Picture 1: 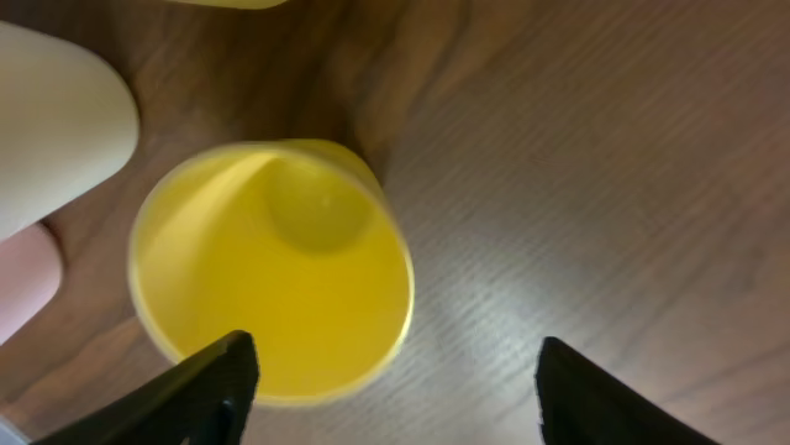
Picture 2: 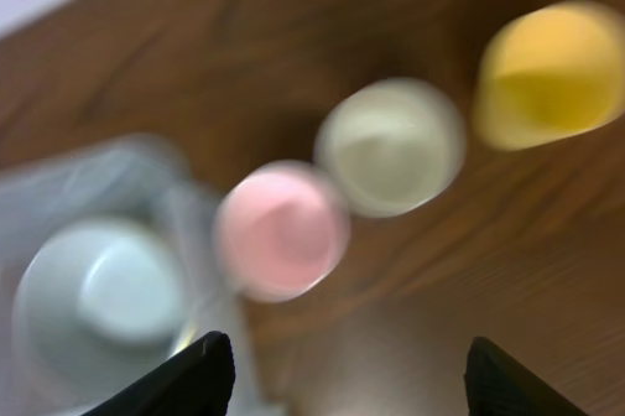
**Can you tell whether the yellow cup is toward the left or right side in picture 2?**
right

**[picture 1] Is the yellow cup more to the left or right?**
left

